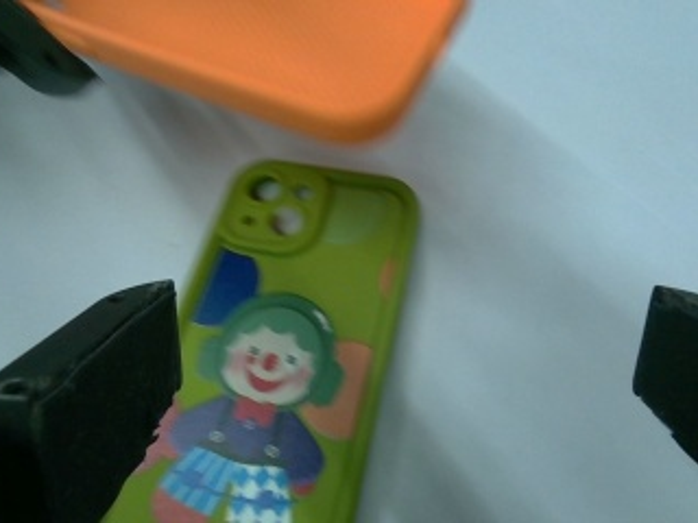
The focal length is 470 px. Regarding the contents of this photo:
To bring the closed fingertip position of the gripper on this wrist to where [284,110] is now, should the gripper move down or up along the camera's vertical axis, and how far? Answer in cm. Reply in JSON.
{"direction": "up", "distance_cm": 4.3}

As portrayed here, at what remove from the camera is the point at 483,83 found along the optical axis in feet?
0.69

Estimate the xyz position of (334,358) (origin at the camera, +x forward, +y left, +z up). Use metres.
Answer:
(0.151, 0.004, -0.031)

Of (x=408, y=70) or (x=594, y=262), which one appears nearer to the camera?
(x=408, y=70)

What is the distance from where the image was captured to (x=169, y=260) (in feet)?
0.62

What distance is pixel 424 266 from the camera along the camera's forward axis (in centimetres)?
17.3

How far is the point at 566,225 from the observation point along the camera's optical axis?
17.3cm

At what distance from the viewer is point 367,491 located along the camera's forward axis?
0.14 metres

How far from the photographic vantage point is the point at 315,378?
14.8 cm

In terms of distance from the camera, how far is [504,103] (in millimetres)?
203

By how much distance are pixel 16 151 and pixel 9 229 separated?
0.05m

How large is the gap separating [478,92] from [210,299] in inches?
5.63

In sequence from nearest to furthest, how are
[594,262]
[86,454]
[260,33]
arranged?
[86,454], [260,33], [594,262]

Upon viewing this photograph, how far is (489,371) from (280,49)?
0.12 metres

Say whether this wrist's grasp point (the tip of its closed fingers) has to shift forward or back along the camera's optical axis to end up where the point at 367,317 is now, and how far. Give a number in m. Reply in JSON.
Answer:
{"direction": "forward", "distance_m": 0.044}

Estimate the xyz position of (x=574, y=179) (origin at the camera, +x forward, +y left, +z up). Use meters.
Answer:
(0.181, -0.088, 0.032)

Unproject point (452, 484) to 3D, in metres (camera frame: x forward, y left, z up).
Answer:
(0.140, -0.031, -0.067)

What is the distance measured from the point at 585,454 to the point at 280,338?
0.10 metres

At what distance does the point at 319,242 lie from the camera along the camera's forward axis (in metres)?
0.17

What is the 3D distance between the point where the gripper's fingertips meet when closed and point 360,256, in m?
0.06

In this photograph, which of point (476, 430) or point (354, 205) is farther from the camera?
point (354, 205)

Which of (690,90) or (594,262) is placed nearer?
(594,262)

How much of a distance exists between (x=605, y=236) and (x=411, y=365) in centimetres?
8.5

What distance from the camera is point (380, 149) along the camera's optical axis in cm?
19.9

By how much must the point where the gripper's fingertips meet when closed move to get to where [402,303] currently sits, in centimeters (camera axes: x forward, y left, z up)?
(5.5, -0.8, -0.7)

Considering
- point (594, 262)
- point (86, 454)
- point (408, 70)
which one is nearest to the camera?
point (86, 454)

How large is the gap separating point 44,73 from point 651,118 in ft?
0.70
